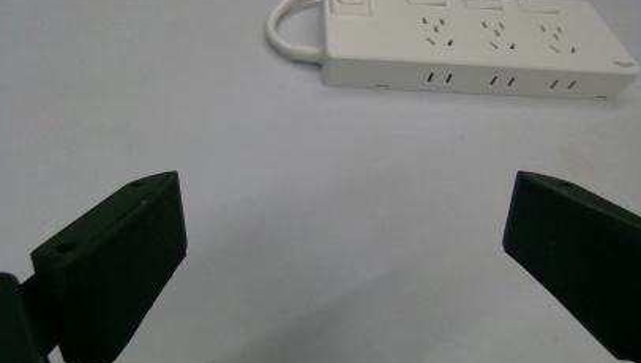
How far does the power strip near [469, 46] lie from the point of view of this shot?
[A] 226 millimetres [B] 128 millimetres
[A]
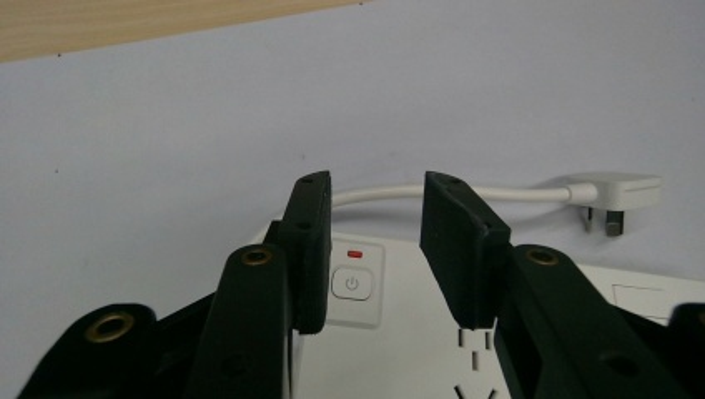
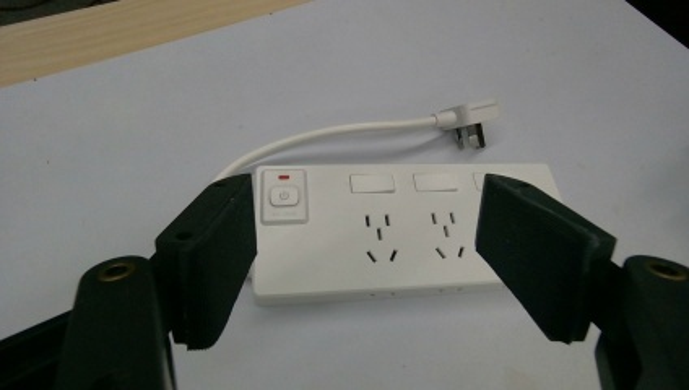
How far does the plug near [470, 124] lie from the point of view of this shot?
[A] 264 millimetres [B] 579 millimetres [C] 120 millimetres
[A]
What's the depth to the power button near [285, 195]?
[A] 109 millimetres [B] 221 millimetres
[B]
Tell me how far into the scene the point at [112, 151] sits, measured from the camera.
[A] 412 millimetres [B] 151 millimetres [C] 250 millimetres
[C]
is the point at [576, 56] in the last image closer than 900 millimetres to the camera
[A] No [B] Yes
[B]
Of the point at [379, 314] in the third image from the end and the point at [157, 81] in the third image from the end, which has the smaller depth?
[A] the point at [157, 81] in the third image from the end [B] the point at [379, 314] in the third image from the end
[B]
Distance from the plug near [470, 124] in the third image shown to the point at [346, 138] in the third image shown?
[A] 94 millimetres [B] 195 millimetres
[A]
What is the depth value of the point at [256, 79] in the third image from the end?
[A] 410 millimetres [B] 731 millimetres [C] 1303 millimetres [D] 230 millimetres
[D]
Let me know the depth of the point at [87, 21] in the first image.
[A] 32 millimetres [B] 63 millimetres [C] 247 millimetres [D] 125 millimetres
[C]
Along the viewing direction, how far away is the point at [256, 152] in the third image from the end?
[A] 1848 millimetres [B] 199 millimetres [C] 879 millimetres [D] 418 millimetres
[B]
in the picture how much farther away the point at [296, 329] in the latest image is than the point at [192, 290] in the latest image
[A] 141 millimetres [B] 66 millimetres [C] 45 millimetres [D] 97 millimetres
[A]
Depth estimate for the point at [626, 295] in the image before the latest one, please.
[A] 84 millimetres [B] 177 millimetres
[B]
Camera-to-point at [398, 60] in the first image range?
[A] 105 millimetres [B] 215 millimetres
[B]
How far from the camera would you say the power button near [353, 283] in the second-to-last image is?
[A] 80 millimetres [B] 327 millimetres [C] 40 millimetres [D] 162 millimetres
[D]
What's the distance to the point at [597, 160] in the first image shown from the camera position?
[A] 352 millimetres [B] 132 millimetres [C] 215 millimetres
[C]
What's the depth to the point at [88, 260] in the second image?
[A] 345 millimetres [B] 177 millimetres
[B]
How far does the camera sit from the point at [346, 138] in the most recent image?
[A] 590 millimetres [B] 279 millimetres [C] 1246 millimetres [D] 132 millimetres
[B]
